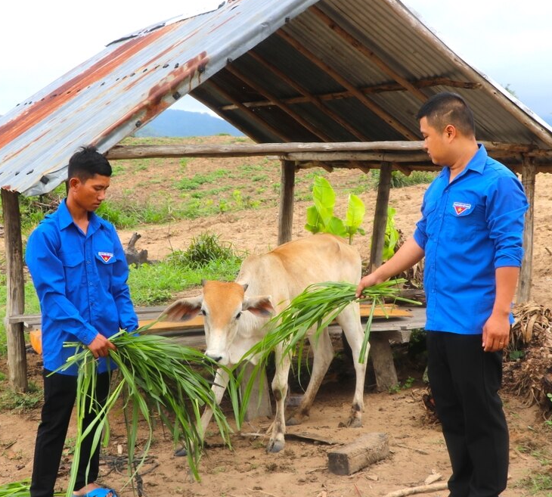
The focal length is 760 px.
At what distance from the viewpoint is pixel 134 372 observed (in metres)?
4.41

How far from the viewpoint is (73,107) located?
289 inches

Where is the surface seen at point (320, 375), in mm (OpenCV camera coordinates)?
(404, 1141, 6847)

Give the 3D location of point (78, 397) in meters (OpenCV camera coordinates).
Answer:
(-1.05, 0.79, 4.06)

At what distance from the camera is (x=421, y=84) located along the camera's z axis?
7.26 m

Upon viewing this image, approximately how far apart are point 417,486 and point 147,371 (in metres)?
1.82

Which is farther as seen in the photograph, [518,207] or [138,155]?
[138,155]

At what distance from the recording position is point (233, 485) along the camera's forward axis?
5.00m

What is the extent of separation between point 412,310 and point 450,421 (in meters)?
3.96

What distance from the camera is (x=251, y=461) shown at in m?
5.52

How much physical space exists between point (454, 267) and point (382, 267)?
1.55ft

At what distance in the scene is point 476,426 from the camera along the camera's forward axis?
12.7ft

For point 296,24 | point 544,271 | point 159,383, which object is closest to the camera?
point 159,383

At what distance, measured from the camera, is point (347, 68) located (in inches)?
310

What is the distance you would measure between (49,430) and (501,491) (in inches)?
96.2

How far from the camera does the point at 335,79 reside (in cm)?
816

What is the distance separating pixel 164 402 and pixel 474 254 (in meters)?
1.98

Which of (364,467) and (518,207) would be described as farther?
(364,467)

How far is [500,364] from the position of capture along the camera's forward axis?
3890 millimetres

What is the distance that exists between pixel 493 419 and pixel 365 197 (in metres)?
14.8

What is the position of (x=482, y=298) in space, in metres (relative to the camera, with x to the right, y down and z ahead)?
(1.03, 0.25, 3.81)

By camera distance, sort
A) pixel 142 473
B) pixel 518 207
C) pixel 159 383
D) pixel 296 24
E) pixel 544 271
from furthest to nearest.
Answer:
pixel 544 271 > pixel 296 24 > pixel 142 473 > pixel 159 383 > pixel 518 207

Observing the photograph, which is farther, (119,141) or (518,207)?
(119,141)
